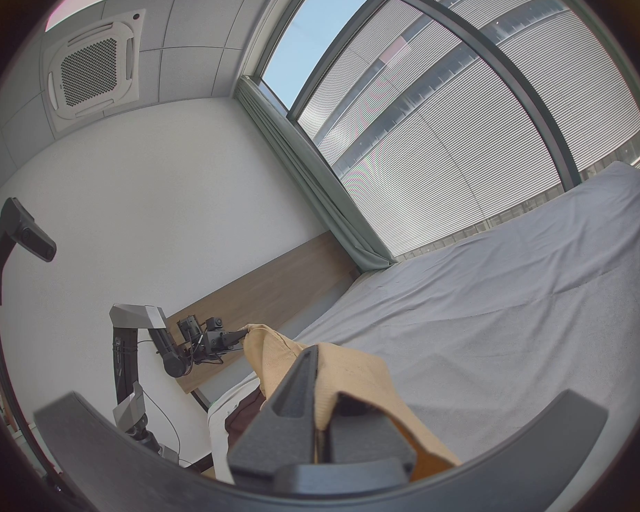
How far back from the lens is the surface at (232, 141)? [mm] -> 1379mm
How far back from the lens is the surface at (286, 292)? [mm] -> 1151mm
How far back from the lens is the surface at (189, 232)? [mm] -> 985mm
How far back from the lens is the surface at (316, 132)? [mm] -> 1388mm
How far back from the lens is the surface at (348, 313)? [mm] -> 930mm
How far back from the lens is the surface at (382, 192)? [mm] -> 1225mm
